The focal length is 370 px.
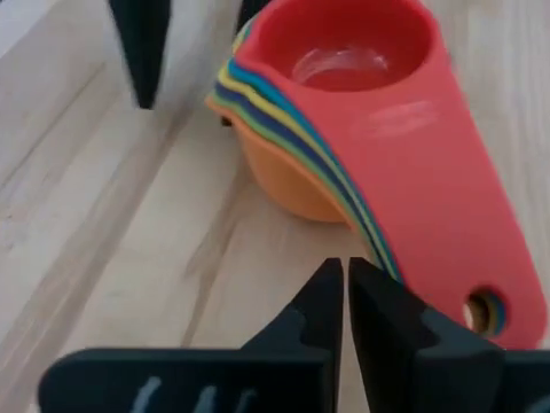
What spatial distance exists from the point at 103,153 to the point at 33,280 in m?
0.069

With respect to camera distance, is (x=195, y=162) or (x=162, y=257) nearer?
(x=162, y=257)

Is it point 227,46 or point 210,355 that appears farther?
point 227,46

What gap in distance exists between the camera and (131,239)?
0.166 m

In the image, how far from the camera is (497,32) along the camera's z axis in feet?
0.694

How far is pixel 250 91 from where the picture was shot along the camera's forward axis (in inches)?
4.63

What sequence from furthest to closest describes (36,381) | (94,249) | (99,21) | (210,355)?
(99,21), (94,249), (36,381), (210,355)

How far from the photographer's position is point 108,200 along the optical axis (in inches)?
7.05

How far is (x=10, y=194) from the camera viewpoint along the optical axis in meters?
0.189

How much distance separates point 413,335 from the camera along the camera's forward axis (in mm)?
60

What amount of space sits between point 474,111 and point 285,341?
0.562ft

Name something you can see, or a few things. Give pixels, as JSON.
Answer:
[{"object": "stacked handles", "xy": [368, 248]}, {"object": "red cup", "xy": [346, 52]}]

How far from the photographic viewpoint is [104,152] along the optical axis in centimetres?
19.6

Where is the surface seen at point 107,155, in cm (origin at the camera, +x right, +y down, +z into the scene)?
(-8.4, -2.6, 19.5)

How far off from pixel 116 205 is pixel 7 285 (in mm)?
52

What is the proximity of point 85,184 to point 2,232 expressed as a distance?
40mm

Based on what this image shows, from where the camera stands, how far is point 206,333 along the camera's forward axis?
14.0 centimetres

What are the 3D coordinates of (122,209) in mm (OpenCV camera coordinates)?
(-69, 1, 175)
